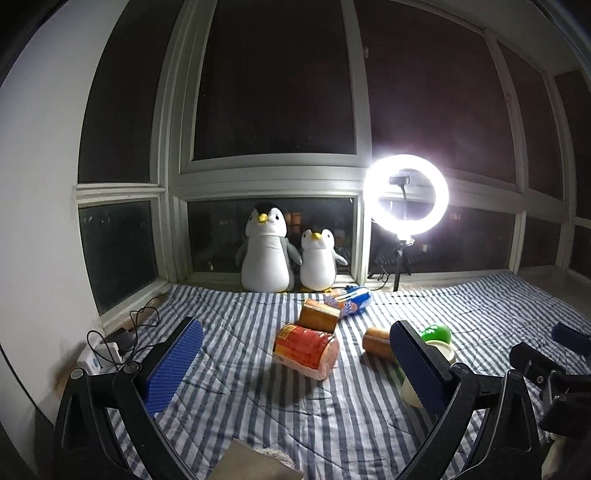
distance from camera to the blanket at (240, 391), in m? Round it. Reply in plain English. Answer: 0.33 metres from the camera.
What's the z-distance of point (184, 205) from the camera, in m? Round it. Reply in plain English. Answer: About 0.84 metres from the camera.
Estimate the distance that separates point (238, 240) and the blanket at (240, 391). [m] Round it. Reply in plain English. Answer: It comes to 0.63 metres.
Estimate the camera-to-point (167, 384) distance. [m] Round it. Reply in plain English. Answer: That's 0.07 metres.
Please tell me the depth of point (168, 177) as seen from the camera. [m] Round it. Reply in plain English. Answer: 0.76 metres or so.
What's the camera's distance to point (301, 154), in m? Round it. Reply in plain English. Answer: I'd estimate 0.73 metres.
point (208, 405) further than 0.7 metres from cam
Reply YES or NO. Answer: NO.
